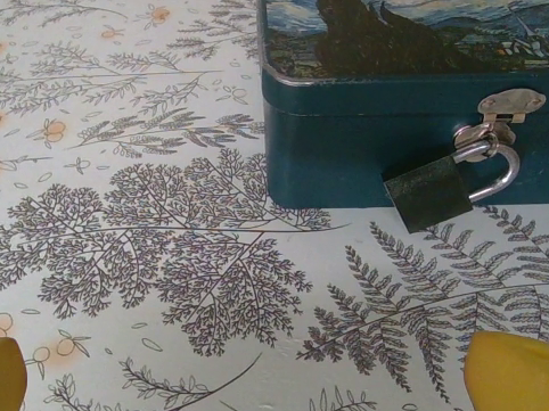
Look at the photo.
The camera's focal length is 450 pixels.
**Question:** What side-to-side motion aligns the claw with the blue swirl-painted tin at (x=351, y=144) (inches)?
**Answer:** Roughly 1.7 inches right.

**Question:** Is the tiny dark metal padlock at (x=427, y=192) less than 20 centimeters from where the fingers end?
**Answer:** Yes

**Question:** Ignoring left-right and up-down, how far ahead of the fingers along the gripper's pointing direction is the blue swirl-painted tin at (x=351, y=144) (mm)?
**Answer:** About 97 millimeters.

